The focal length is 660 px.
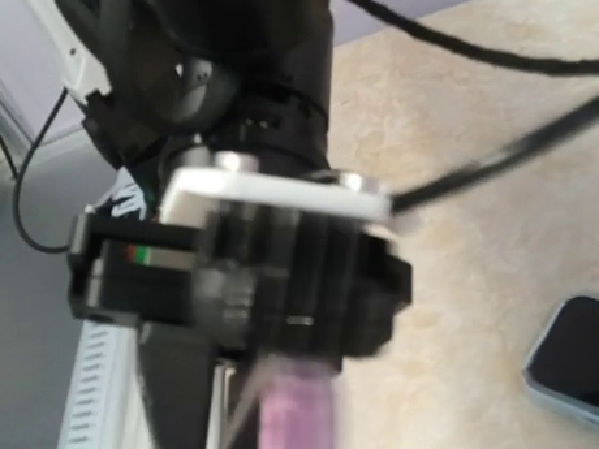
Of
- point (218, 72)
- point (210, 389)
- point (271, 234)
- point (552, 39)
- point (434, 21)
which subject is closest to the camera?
point (271, 234)

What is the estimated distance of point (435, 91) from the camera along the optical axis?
0.59 m

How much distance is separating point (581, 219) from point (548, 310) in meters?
0.08

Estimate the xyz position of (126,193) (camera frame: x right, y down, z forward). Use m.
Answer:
(-0.176, -0.032, 0.663)

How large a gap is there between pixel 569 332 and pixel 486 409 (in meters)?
0.07

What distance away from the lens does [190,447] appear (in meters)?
0.17

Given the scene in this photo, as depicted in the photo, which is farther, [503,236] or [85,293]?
[503,236]

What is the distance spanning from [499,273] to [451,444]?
0.12m

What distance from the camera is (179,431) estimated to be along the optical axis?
0.17 m

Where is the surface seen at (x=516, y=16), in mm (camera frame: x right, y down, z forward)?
(217, -206, 631)

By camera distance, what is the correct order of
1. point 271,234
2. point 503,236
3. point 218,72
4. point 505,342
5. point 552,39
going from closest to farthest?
point 271,234 < point 218,72 < point 505,342 < point 503,236 < point 552,39

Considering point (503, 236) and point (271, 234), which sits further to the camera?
point (503, 236)

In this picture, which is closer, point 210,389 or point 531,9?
point 210,389

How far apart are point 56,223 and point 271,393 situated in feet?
2.07

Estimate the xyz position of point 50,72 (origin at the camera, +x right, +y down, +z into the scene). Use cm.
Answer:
(-30.2, -18.6, 76.2)

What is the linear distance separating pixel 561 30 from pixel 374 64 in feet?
0.61

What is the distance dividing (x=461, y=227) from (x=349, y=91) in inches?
8.93

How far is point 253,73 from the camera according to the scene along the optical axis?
0.681 feet

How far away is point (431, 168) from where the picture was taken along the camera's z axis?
523 mm

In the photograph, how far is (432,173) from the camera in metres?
0.52

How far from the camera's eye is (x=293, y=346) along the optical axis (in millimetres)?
101

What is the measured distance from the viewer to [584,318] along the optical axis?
37.0 cm

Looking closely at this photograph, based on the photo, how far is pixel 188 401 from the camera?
0.17m
